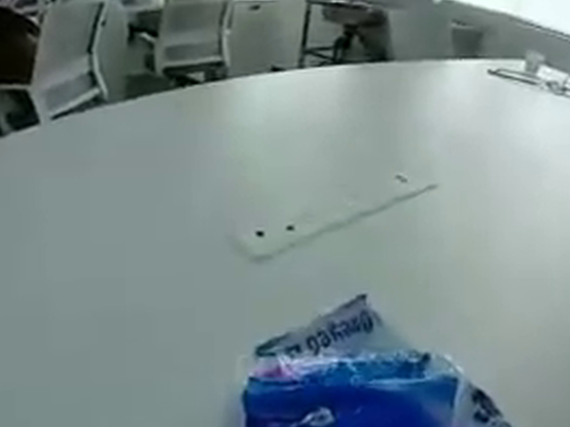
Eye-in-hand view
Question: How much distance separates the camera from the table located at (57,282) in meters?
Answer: 0.405 metres.

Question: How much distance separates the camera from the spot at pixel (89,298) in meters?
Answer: 0.388 metres.

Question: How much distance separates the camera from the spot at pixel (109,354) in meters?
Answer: 0.332 metres.

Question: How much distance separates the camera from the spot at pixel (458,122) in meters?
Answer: 0.845 metres.

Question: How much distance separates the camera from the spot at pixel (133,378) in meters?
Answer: 0.312 metres.

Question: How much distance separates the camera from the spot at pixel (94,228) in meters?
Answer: 0.484 metres.

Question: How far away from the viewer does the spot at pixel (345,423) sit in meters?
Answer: 0.245 metres.

